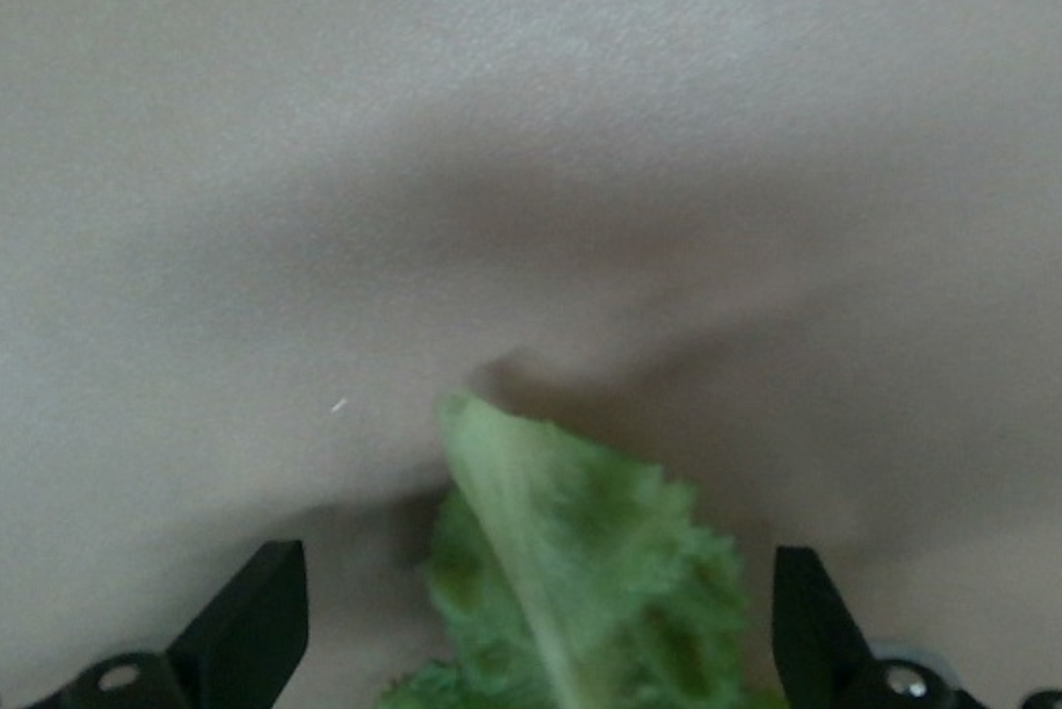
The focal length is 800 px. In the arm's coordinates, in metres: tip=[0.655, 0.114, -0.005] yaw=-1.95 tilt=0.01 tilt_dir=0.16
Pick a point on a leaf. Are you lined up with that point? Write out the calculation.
Leaf: pixel (576, 605)
Where the gripper would land: (548, 566)
Offset right in the image ≈ 0.006 m
Offset up in the image ≈ 0.001 m
Image right, in the arm's axes = (cos(yaw), sin(yaw)) = (cos(-1.95), sin(-1.95)) = (-0.370, -0.929)
Image up, in the arm's axes = (-sin(yaw), cos(yaw)) = (0.929, -0.370)
Move = offset right × image right + offset up × image up = 0.006 × (-0.370, -0.929) + 0.001 × (0.929, -0.370) = (-0.001, -0.006) m
Goal = tip + move = (0.655, 0.114) + (-0.001, -0.006) = (0.654, 0.108) m
Length of the move = √((-0.001)² + (-0.006)²) = 0.006 m
Lined up (within 0.02 m)? 0.006 < 0.02, so yes
